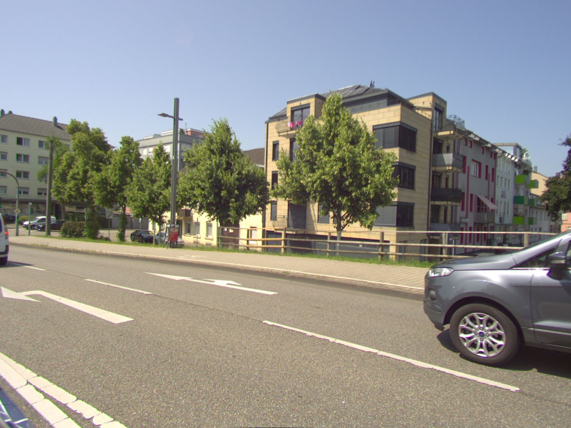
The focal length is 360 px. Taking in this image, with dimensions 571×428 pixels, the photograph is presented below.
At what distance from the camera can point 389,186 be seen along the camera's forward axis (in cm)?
1373

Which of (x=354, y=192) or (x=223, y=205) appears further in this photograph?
(x=223, y=205)

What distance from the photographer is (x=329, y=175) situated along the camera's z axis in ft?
43.3

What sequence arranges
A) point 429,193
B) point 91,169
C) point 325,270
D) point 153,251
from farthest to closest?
1. point 91,169
2. point 429,193
3. point 153,251
4. point 325,270

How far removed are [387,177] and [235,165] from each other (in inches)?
354

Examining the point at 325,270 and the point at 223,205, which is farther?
the point at 223,205

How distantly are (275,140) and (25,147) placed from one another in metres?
54.6

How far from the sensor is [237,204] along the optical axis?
61.8ft

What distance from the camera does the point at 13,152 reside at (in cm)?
6057

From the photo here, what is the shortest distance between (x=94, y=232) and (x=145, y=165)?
14487mm

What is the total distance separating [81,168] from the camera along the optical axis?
3300cm

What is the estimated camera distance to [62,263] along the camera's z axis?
1300 cm

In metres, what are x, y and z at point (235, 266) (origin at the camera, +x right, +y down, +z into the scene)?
(-1.58, 1.62, 11.15)

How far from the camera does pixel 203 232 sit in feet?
130

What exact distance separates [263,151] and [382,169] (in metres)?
27.1

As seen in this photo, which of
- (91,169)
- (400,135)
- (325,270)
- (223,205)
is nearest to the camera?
(325,270)

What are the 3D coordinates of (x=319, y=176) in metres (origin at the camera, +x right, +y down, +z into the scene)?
(1.30, -1.38, 13.64)

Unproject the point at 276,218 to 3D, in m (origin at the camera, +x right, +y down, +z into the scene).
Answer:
(-0.87, 0.43, 32.24)

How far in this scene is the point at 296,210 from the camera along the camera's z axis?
30.6 meters

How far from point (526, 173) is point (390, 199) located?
1886 inches

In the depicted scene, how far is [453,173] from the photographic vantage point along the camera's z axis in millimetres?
32161

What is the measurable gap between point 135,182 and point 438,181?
79.1 ft
